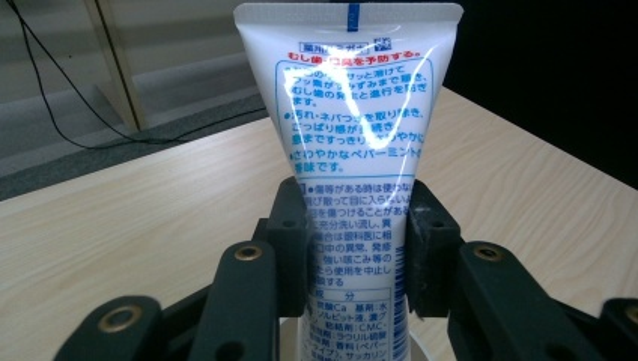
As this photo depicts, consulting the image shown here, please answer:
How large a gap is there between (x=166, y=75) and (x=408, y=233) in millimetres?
1646

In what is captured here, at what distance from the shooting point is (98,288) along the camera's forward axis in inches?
9.15

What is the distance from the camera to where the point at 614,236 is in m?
0.33

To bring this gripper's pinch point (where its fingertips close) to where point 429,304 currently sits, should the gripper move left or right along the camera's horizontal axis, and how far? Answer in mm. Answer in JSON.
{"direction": "right", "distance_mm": 18}

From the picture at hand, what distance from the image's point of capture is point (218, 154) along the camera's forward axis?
351mm

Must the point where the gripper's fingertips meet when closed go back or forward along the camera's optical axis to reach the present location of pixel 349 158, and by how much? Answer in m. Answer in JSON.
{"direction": "back", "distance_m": 0.028}

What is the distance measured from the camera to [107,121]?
1.36 metres

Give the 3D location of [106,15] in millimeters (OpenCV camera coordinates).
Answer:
(-705, -547, 1072)

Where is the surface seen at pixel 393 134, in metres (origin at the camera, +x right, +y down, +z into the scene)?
(0.019, -0.012, 0.085)

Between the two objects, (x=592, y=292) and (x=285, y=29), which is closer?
(x=285, y=29)

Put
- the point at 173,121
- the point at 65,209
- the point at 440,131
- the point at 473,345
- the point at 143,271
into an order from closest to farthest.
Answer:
the point at 473,345 → the point at 143,271 → the point at 65,209 → the point at 440,131 → the point at 173,121

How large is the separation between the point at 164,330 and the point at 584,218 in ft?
1.38

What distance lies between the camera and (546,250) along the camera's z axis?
30.5 cm

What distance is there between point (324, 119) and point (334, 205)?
0.02m

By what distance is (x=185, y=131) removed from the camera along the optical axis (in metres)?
1.50

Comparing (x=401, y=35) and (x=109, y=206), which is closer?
(x=401, y=35)

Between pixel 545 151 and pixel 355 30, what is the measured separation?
45.1 centimetres

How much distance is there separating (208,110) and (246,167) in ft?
4.69

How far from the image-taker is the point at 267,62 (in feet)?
0.28

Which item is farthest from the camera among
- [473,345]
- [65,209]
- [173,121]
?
[173,121]

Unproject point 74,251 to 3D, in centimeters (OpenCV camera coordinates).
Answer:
(-18.9, 5.5, 25.0)

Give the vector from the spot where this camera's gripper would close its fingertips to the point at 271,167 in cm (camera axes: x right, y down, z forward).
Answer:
(-6.0, -2.1, 23.2)

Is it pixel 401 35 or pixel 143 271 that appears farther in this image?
pixel 143 271

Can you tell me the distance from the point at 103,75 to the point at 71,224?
1.17 m

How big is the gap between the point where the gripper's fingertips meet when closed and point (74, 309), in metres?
0.22

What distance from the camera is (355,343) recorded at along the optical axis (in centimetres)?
8.7

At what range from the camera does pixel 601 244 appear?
31.8 centimetres
